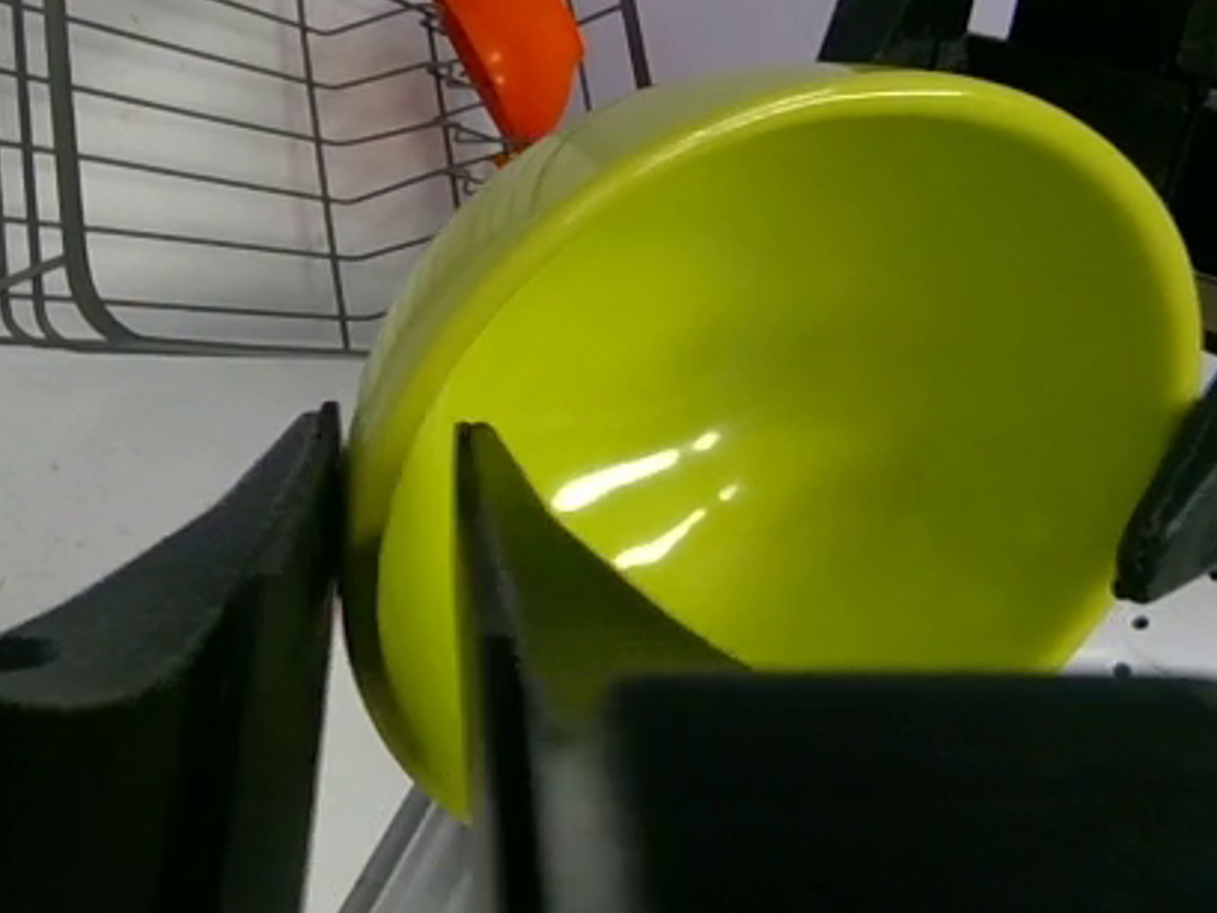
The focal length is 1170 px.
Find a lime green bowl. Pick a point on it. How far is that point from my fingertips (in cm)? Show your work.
Where the fingertips would meet: at (398, 443), depth ≈ 14.9 cm
Lime green bowl: at (828, 349), depth ≈ 17.5 cm
Ahead = object depth - fingertip depth = 17.5 - 14.9 = 2.6 cm
Right of the fingertips ≈ 6.4 cm
Down from the fingertips ≈ -1.1 cm
Total distance = sqrt(ahead^2 + right^2 + down^2) = sqrt(2.6^2 + 6.4^2 + (-1.1)^2) = 7.0 cm
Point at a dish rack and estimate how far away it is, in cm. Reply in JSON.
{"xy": [221, 126], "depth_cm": 55.9}
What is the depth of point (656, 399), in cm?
18.1
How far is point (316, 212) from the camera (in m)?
0.599
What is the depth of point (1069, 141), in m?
0.129
